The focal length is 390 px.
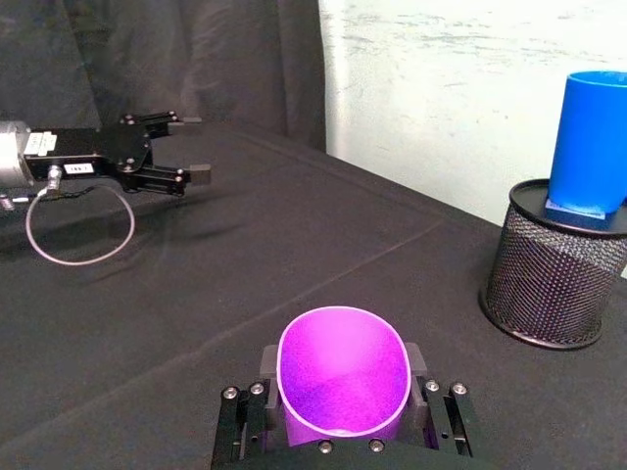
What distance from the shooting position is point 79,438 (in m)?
0.23

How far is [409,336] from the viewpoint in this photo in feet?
0.96

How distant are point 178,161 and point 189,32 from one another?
0.965 ft

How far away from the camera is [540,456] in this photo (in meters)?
0.21

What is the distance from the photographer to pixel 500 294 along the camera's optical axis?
294mm

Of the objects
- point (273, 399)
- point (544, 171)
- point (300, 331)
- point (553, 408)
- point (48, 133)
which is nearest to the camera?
point (273, 399)

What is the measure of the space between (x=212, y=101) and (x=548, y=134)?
0.64 m

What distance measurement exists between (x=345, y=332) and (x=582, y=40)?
23.41 inches

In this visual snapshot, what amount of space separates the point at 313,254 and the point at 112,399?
0.700 ft

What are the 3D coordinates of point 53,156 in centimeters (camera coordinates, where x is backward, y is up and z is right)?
(-32.1, 6.7, -21.7)

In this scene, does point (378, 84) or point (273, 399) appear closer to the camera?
point (273, 399)

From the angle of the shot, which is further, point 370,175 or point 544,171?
point 544,171

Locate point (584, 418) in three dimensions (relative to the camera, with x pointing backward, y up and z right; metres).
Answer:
(-0.231, -0.111, 0.164)

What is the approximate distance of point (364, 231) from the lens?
1.405 ft

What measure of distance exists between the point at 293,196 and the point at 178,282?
20.8cm

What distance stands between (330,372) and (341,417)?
2.3 cm

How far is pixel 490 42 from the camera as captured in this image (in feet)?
2.08

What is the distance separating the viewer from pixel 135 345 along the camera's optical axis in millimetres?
289

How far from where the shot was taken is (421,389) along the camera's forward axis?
144 mm

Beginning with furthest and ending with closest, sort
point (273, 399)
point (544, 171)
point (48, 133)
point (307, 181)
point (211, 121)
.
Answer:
point (211, 121)
point (544, 171)
point (307, 181)
point (48, 133)
point (273, 399)

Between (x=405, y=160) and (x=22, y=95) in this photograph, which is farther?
(x=405, y=160)

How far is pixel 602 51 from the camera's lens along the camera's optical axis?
0.51 metres

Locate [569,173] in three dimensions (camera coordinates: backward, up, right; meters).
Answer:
(-0.251, 0.041, 0.168)
